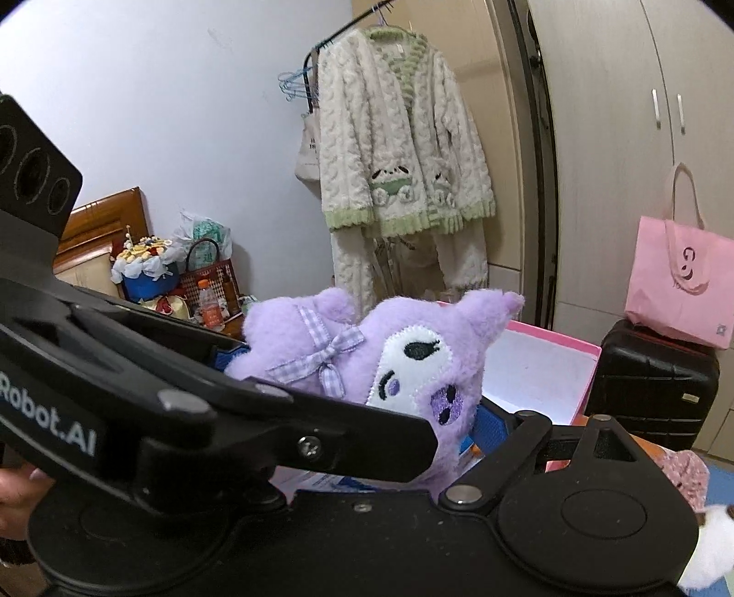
Operator: The surface at (546, 66) or the surface at (546, 122): which one is nearer the camera? Reply in plain English.
Robot: Between the surface at (546, 66) and the surface at (546, 122), the one that comes first in depth is the surface at (546, 66).
Operator: Which one is closer to the lens, the surface at (595, 218) or the surface at (253, 126), in this image? Reply in plain English.
Robot: Between the surface at (595, 218) and the surface at (253, 126), the lens is nearest to the surface at (595, 218).
Operator: whether the surface at (630, 180) is farther from the viewer than the surface at (97, 265)
Reply YES or NO.
Robot: NO
Operator: How far back from the lens is the surface at (254, 273) (cm)? Reply in plain English.
Robot: The picture puts the surface at (254, 273) at a depth of 139.1 centimetres.
